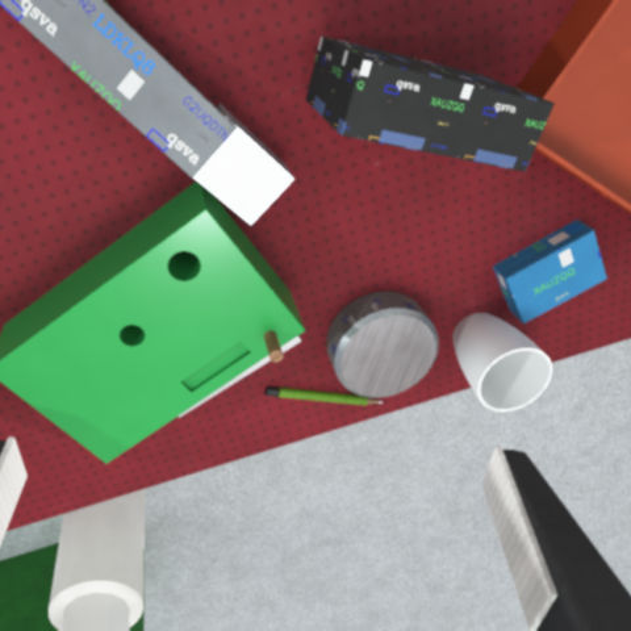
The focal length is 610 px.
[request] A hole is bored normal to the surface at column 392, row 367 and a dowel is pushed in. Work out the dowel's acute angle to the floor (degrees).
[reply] 90 deg
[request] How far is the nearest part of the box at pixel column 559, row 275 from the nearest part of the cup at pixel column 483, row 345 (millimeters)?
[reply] 8 millimetres
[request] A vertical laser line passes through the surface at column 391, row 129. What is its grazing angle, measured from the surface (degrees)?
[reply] 90 deg
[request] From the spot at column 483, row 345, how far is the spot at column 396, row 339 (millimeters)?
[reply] 67 millimetres
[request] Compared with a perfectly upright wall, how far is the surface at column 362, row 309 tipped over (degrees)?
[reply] 1 deg
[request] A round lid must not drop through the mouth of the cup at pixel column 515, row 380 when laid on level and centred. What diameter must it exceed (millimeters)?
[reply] 56 millimetres
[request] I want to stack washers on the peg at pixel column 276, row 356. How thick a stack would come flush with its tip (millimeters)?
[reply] 25 millimetres
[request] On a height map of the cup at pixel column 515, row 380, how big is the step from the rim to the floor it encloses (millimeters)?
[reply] 63 millimetres
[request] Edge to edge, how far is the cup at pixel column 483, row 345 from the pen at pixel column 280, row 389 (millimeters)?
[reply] 76 millimetres
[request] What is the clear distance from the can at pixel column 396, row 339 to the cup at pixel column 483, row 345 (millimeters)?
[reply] 21 millimetres
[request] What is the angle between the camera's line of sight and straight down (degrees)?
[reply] 34 deg
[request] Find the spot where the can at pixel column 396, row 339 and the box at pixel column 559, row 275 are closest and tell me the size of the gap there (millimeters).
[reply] 65 millimetres
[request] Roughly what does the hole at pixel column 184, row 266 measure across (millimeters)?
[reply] 21 millimetres
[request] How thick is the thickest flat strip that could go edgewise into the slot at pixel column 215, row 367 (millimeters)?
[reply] 13 millimetres
